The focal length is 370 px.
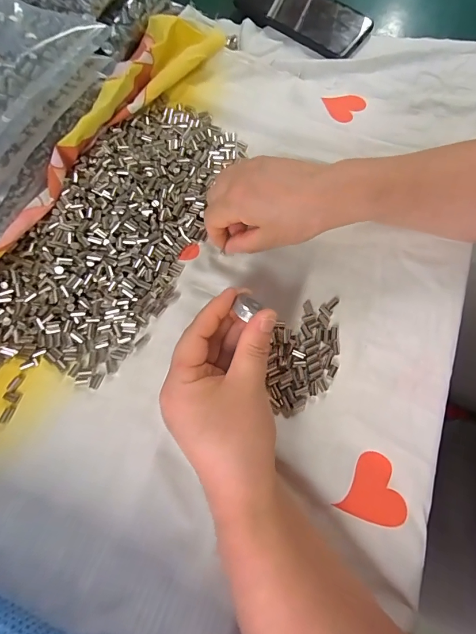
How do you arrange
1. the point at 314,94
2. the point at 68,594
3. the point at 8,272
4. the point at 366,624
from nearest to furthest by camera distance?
1. the point at 366,624
2. the point at 68,594
3. the point at 8,272
4. the point at 314,94

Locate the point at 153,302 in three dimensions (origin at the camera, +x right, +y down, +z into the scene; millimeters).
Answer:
(-67, -18, 323)

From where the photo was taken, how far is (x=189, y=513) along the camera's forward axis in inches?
11.29

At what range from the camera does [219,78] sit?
0.37 m

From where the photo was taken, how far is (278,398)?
294 mm

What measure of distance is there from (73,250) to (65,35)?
0.18 m

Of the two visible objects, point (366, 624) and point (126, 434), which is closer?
point (366, 624)

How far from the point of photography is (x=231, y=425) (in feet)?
0.77

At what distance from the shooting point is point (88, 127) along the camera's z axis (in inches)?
12.97

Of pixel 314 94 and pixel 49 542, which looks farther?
pixel 314 94

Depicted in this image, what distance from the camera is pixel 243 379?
0.788 feet

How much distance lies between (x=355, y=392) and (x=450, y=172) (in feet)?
0.61

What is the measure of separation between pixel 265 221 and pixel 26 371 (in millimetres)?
216

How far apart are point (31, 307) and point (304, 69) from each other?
0.36 meters

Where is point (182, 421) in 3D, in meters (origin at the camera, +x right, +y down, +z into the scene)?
(-0.030, 0.056, 0.240)

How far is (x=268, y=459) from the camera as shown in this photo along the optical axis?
238mm

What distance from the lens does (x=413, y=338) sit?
0.962 ft

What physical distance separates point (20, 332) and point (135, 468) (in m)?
0.14

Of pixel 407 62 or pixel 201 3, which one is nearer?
pixel 407 62

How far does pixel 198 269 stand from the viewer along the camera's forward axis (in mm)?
328

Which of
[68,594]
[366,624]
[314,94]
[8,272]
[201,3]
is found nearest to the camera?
[366,624]

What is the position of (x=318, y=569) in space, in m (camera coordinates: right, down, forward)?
(0.046, 0.130, 0.225)

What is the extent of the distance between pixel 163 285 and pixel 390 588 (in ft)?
0.86
